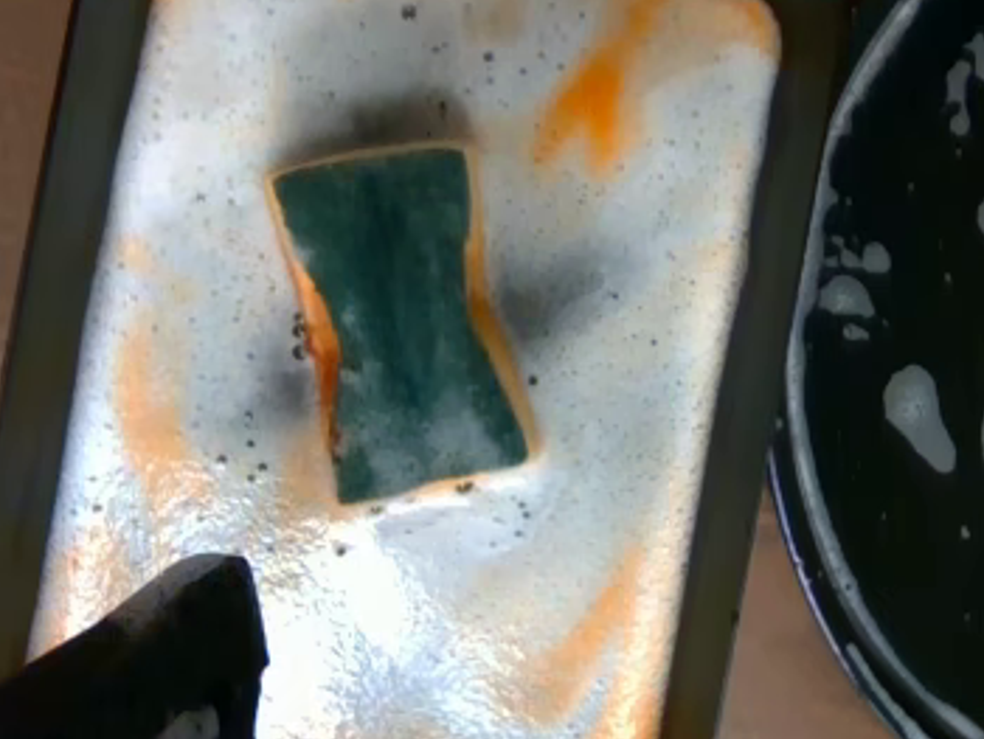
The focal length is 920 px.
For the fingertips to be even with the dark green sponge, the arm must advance 13.6 cm.
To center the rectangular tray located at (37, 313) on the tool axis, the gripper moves 15.4 cm to the left and 3.9 cm down.
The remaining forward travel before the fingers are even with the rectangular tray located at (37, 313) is 13.9 cm.
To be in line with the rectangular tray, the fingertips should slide 15.4 cm to the left.
